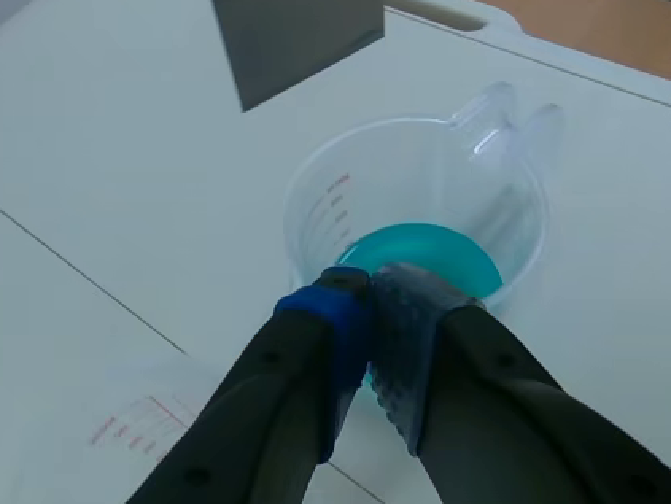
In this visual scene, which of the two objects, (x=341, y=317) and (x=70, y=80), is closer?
(x=341, y=317)

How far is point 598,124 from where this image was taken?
34.7 cm

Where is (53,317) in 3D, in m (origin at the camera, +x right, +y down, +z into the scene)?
(-0.157, 0.036, 0.342)

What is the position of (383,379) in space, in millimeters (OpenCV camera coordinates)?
(10, 26, 126)

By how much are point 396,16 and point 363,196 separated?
0.651 ft

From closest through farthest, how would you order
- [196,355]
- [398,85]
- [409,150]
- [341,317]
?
[341,317]
[409,150]
[196,355]
[398,85]

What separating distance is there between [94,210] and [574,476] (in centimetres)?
36.0

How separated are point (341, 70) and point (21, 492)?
0.994ft

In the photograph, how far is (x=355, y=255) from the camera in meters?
0.296

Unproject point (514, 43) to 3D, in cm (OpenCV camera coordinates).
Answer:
(11.1, -13.0, 39.5)

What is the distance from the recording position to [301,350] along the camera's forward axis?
3.78 inches

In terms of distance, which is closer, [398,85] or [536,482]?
[536,482]

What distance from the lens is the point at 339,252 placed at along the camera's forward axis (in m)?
0.289

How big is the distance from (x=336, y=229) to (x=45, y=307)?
181 millimetres

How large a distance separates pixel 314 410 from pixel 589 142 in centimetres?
29.1

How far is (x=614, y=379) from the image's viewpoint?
27.2cm

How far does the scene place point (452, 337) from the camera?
3.91 inches

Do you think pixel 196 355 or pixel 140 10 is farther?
pixel 140 10

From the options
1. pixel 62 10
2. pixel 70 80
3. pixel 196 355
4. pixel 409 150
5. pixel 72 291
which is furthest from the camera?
pixel 62 10

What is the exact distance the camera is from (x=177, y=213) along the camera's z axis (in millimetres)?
367

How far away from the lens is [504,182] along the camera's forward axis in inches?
10.90

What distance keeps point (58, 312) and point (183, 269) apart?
0.075m

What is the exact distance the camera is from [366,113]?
0.383 metres
